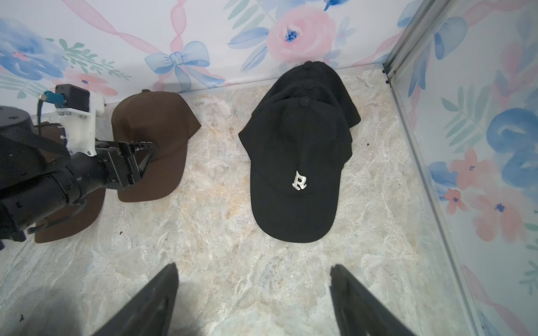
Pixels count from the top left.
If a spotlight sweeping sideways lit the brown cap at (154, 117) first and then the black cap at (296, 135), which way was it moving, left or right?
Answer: Right
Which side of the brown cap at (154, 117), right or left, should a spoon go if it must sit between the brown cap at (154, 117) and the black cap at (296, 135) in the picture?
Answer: Right
